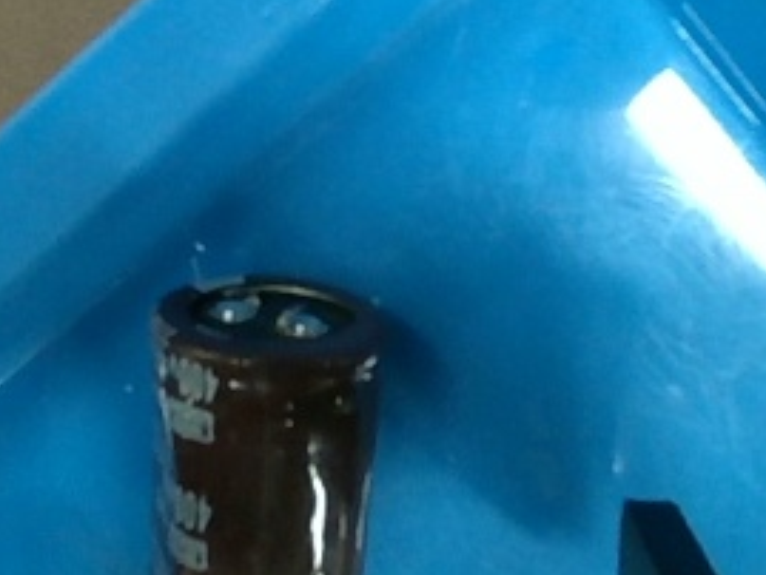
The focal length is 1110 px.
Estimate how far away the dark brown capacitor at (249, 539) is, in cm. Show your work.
Physical span ≈ 2.6 cm
Endpoints: (158, 536), (365, 544)
Apparent span = √((365 − 158)² + (544 − 536)²) = 207 px
Distance = focal length × physical span ÷ apparent span = 1110 × 2.6 ÷ 207 = 13.9 cm
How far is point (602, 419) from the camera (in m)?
0.158
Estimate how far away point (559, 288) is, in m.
0.154
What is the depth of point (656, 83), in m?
0.148
